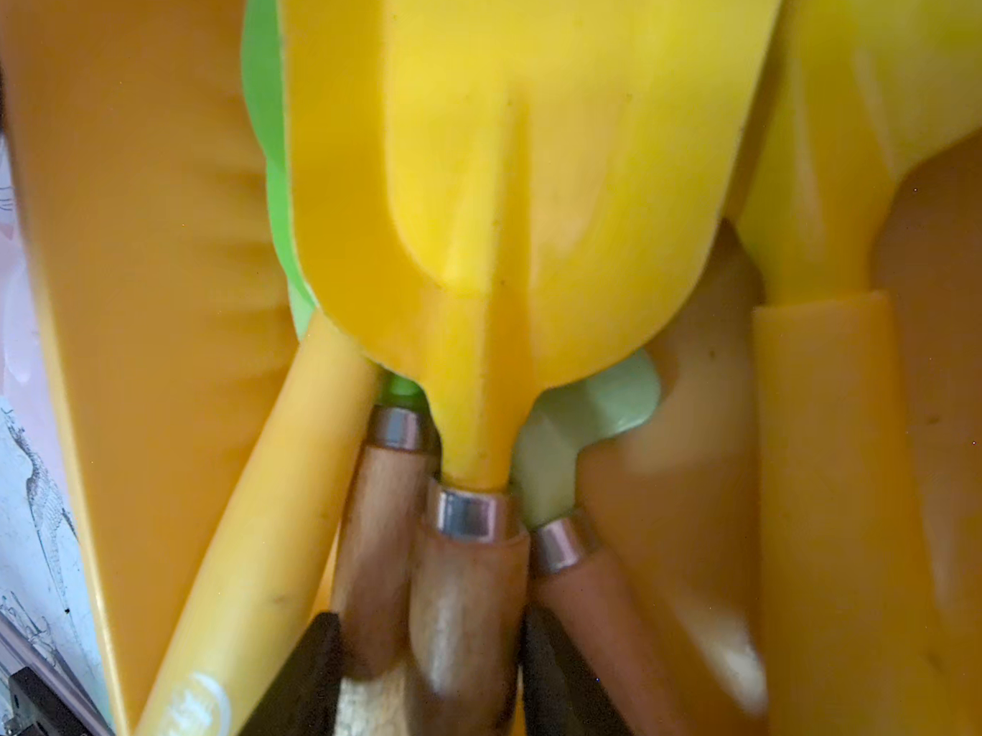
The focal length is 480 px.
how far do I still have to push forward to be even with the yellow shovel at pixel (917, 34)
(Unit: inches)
0.5
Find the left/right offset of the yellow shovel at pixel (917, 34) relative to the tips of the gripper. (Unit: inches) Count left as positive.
-2.4
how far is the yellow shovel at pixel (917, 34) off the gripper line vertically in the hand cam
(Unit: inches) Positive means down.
-3.8
